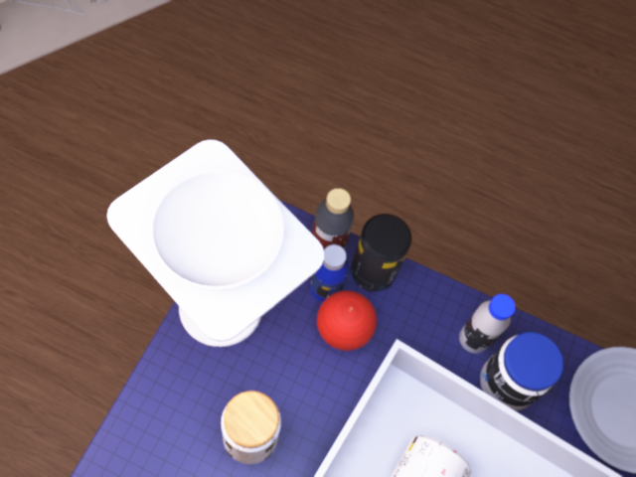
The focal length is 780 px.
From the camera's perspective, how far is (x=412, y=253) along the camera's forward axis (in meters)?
1.97

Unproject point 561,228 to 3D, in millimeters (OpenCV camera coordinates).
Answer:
(636, -27, 2037)

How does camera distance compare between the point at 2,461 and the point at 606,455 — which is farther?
the point at 2,461

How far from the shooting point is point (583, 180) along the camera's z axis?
2.11 m

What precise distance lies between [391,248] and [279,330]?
7.74 inches

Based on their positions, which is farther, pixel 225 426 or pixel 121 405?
pixel 121 405

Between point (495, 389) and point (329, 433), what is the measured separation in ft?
0.73

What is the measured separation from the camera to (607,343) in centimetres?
191.0

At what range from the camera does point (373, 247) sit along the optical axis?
39.37 inches

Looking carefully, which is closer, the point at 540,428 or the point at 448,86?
the point at 540,428

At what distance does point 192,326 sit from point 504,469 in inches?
17.76

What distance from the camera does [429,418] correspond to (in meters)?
1.03

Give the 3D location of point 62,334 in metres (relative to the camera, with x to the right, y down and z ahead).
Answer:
(-0.590, 0.221, 1.801)

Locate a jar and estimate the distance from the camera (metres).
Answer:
[522, 370], 0.959 metres

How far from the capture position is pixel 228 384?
103.2 centimetres

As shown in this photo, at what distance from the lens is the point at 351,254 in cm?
112.8

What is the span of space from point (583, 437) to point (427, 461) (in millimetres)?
236

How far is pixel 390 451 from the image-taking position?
1010mm
